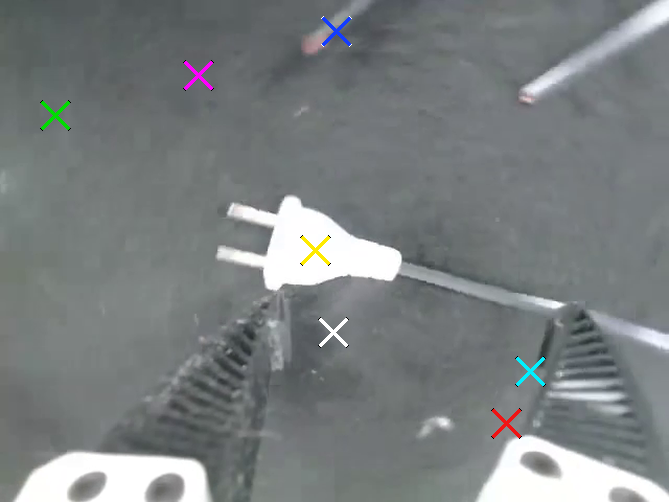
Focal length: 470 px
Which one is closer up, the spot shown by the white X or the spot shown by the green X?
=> the spot shown by the green X
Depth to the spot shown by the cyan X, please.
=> approx. 0.183 meters
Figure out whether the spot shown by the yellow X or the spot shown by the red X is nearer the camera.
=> the spot shown by the yellow X
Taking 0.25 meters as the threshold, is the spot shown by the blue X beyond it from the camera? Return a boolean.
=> false
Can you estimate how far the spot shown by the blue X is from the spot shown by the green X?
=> approx. 0.072 meters
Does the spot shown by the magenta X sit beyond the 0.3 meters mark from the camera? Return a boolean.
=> false
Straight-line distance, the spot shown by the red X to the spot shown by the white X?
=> approx. 0.089 meters
